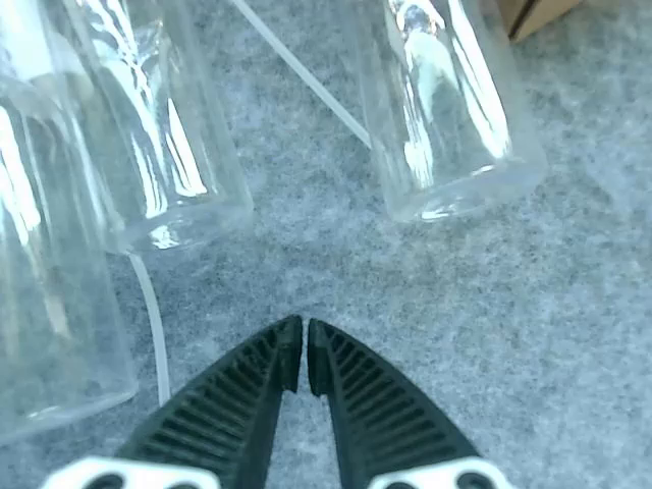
### From the camera's point of view, is the point at (577, 284) more than 0.3 m away?
No

### Along the viewing direction, how far away is the point at (637, 211) in metres? Answer in a sentence.
From the lens, the point at (637, 211) is about 0.140 m away.

### Depth check: which is nearer the camera, the point at (93, 177) or the point at (171, 428)? Answer in a sentence.
Of the point at (93, 177) and the point at (171, 428), the camera is closer to the point at (171, 428).

### Tell me whether the point at (395, 401) is closer to the camera than the thin tube seen at (312, 84).
Yes

